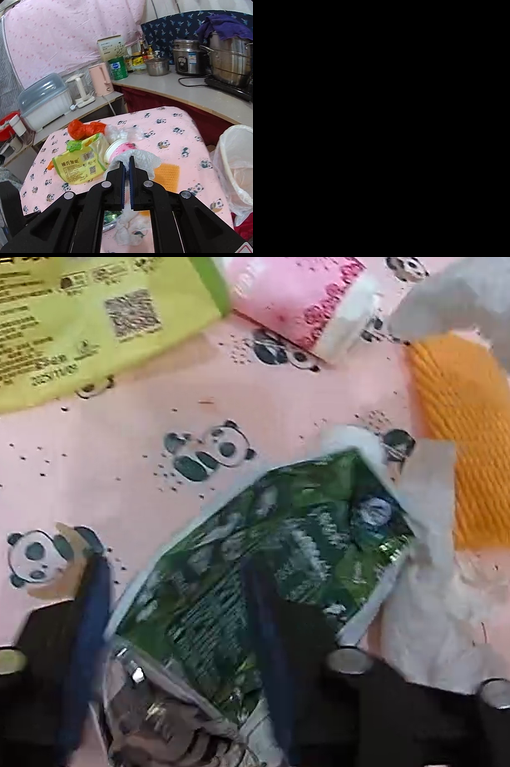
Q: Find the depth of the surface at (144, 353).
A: The z-distance from the camera to the surface at (144, 353) is 204mm.
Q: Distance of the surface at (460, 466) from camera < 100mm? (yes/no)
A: No
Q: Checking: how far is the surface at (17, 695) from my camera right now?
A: Relative to the camera, the surface at (17, 695) sits at a depth of 73mm.
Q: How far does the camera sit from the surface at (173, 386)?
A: Measured from the camera, the surface at (173, 386) is 219mm away.
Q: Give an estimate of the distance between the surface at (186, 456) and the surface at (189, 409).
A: The Euclidean distance from the surface at (186, 456) to the surface at (189, 409) measures 25mm.
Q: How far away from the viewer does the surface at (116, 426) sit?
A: The distance from the camera to the surface at (116, 426) comes out to 203mm.
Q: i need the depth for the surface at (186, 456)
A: The image puts the surface at (186, 456) at a depth of 205mm.
